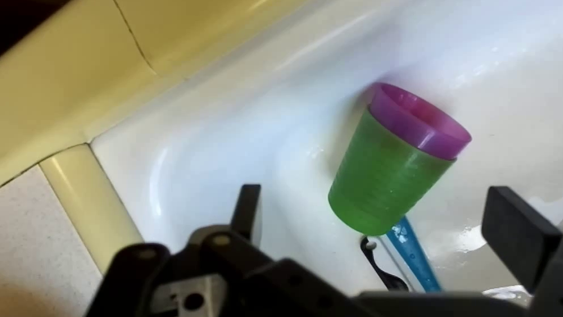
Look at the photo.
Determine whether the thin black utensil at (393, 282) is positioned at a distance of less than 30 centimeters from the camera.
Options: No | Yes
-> No
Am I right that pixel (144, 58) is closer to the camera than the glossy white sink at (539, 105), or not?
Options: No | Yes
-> Yes
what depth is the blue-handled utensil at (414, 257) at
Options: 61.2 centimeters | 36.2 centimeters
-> 36.2 centimeters
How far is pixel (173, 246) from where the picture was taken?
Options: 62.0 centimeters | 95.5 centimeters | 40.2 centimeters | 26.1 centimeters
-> 26.1 centimeters
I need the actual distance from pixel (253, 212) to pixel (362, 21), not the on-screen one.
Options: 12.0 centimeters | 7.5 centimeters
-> 12.0 centimeters
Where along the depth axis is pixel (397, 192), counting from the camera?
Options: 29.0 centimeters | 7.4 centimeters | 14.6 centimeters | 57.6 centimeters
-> 29.0 centimeters
